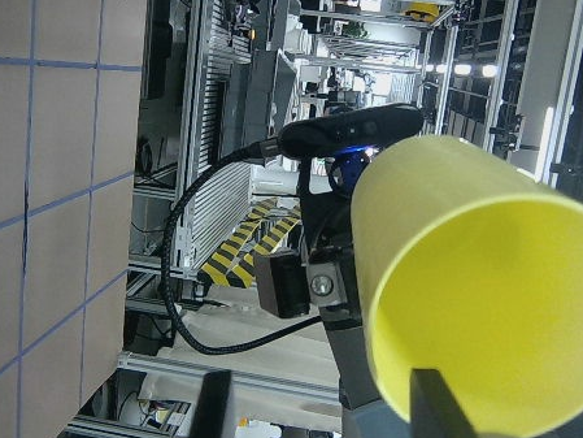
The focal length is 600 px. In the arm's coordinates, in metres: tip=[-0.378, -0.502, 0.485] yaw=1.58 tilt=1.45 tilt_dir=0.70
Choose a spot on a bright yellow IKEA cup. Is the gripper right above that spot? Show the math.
Bright yellow IKEA cup: at (499, 285)
Where the gripper would land: left of the picture
Offset right in the picture ≈ 0.060 m
Offset up in the picture ≈ -0.034 m
Picture right, in the arm's axes = (cos(yaw), sin(yaw)) = (cos(1.58), sin(1.58)) = (-0.009, 1.000)
Picture up, in the arm's axes = (-sin(yaw), cos(yaw)) = (-1.000, -0.009)
Move = offset right · picture right + offset up · picture up = 0.060 · (-0.009, 1.000) + (-0.034) · (-1.000, -0.009) = (0.033, 0.060) m
Goal = tip + move = (-0.378, -0.502) + (0.033, 0.060) = (-0.345, -0.442) m
Length of the move = √(0.033² + 0.060²) = 0.068 m
Lined up (within 0.02 m)? 0.068 ≥ 0.02, so no
